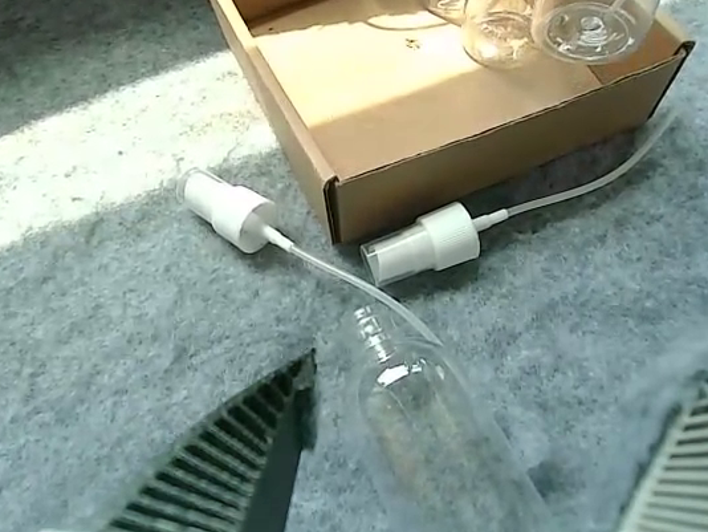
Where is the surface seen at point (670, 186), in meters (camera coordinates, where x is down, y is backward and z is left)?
(-0.032, -0.252, -0.129)

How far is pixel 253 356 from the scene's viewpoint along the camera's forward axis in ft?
0.735

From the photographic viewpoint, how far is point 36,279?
0.809 feet

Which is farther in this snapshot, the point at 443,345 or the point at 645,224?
the point at 645,224

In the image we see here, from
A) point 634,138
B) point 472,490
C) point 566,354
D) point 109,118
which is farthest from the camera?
point 109,118

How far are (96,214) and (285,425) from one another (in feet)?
0.613

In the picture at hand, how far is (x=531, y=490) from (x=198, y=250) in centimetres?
15.6

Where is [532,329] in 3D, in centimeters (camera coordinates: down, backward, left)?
(2.4, -22.4, -6.6)

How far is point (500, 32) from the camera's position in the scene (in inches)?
11.82

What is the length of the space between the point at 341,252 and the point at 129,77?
153mm

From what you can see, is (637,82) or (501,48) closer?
(637,82)

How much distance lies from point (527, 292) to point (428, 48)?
5.45 inches

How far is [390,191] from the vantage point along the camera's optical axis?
0.226 meters

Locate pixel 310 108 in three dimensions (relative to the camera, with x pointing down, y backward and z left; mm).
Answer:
(-74, -284, 20)

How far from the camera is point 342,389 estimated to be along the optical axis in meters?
0.216

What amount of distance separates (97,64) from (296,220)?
0.149m

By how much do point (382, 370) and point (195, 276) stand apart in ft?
0.283

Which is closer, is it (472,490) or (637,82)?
(472,490)

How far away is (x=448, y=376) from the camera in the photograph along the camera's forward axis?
0.216 metres

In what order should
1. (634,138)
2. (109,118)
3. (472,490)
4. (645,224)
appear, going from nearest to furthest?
1. (472,490)
2. (645,224)
3. (634,138)
4. (109,118)

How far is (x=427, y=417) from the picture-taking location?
0.209 m

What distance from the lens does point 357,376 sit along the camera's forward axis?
0.715 ft

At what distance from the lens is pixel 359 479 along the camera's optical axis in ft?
0.656
